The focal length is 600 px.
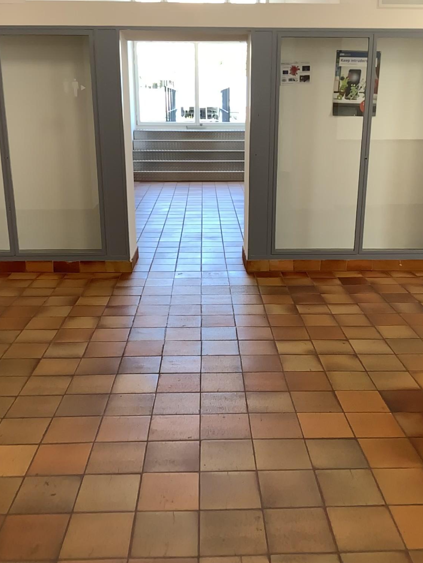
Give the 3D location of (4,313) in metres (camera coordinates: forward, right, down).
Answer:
(4.58, -1.56, 0.24)

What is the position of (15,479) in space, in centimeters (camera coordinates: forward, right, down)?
(262, -84, 85)

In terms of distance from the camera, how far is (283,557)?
2.17m

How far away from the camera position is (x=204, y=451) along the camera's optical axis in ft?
9.21

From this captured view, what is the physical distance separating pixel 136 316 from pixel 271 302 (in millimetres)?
1087

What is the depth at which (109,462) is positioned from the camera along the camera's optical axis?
2.73 meters

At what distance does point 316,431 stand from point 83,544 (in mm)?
1240

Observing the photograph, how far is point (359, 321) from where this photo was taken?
4.38 metres

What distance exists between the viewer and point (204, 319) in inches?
176

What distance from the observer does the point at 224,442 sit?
9.44 feet

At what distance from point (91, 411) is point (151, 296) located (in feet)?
6.19

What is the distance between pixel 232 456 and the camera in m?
2.76

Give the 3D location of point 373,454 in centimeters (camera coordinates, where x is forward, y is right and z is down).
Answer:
(277, 75, 80)

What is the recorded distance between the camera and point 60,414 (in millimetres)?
3136

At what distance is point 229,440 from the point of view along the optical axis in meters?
2.90
